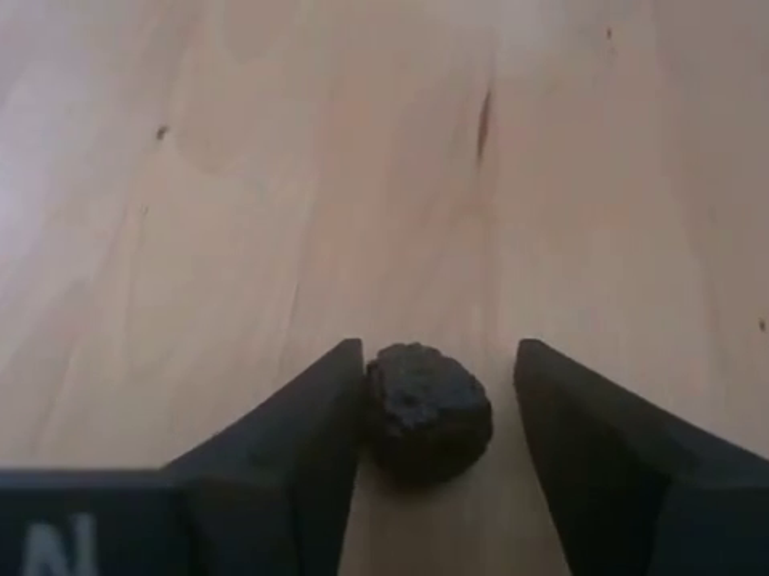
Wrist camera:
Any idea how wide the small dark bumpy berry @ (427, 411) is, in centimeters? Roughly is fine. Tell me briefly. The estimated width of the small dark bumpy berry @ (427, 411) is 2 centimeters.
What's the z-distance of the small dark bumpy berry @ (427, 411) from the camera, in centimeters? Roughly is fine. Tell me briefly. The small dark bumpy berry @ (427, 411) is at a depth of 9 centimeters.
